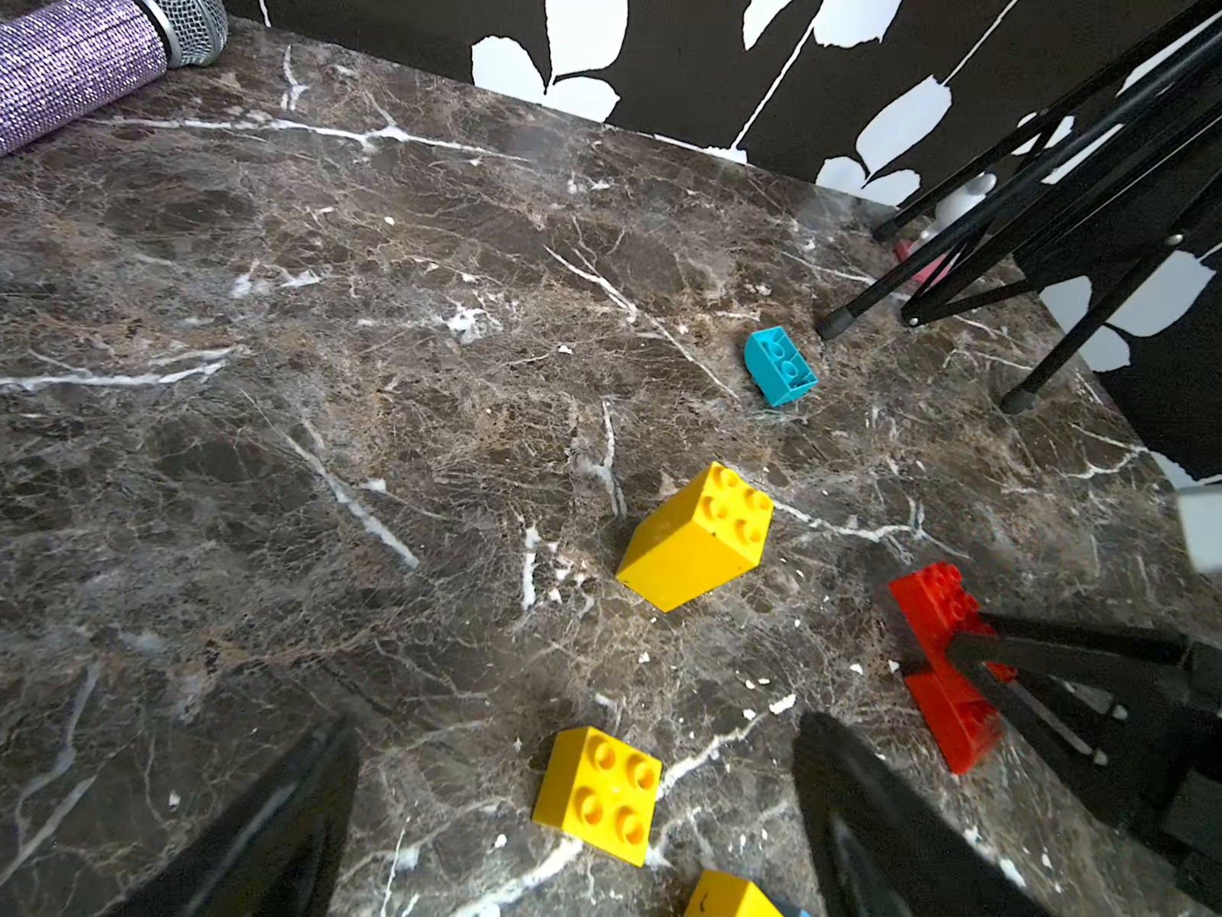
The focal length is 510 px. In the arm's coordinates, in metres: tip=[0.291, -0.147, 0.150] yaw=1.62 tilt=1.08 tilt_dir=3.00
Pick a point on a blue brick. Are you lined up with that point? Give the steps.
Blue brick: pixel (776, 364)
Where the gripper would land if lowered straight down: (452, 770)
Gap right in the image ≈ 0.199 m
Gap up in the image ≈ 0.235 m
Image right, in the arm's axes = (cos(yaw), sin(yaw)) = (cos(1.62), sin(1.62)) = (-0.049, 0.999)
Image up, in the arm's axes = (-sin(yaw), cos(yaw)) = (-0.999, -0.049)
Move = gap right * image right + gap up * image up = 0.199 * (-0.049, 0.999) + 0.235 * (-0.999, -0.049) = (-0.245, 0.187) m
New position = tip + move = (0.291, -0.147) + (-0.245, 0.187) = (0.046, 0.040) m
Length of the move = sqrt((-0.245)^2 + 0.187^2) = 0.308 m
Lined up (within 0.02 m)? 0.308 >= 0.02, so no
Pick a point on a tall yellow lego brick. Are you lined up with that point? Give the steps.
Tall yellow lego brick: pixel (699, 542)
Where the gripper would land if lowered straight down: (452, 770)
Gap right in the image ≈ 0.081 m
Gap up in the image ≈ 0.073 m
Image right, in the arm's axes = (cos(yaw), sin(yaw)) = (cos(1.62), sin(1.62)) = (-0.049, 0.999)
Image up, in the arm's axes = (-sin(yaw), cos(yaw)) = (-0.999, -0.049)
Move = gap right * image right + gap up * image up = 0.081 * (-0.049, 0.999) + 0.073 * (-0.999, -0.049) = (-0.077, 0.077) m
New position = tip + move = (0.291, -0.147) + (-0.077, 0.077) = (0.214, -0.070) m
Length of the move = sqrt((-0.077)^2 + 0.077^2) = 0.109 m
Lined up (within 0.02 m)? 0.109 >= 0.02, so no
